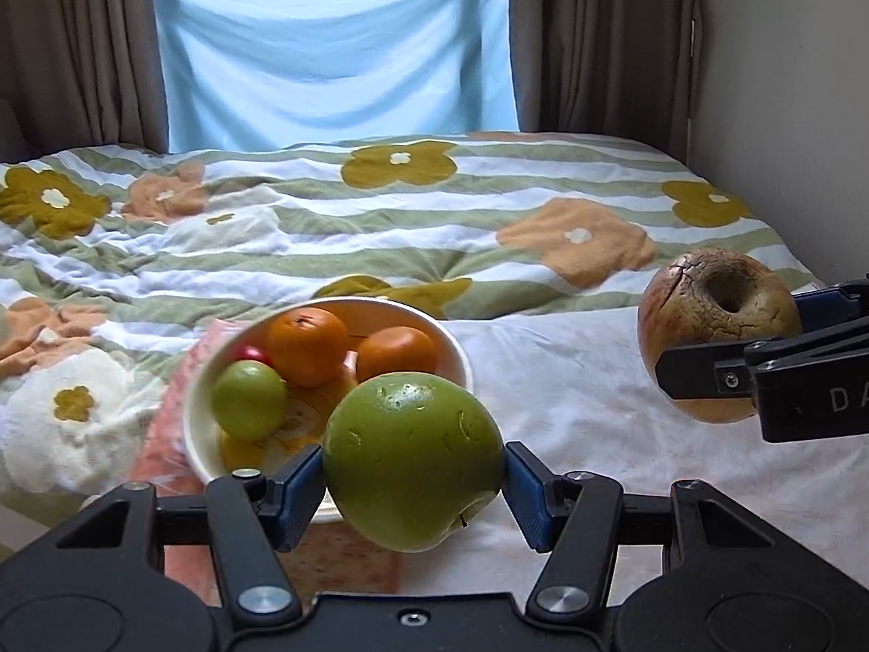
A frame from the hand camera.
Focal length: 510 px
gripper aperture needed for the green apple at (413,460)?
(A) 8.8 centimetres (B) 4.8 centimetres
(B) 4.8 centimetres
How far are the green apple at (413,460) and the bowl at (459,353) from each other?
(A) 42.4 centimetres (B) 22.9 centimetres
(B) 22.9 centimetres
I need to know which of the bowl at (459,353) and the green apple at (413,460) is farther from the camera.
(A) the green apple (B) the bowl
(B) the bowl
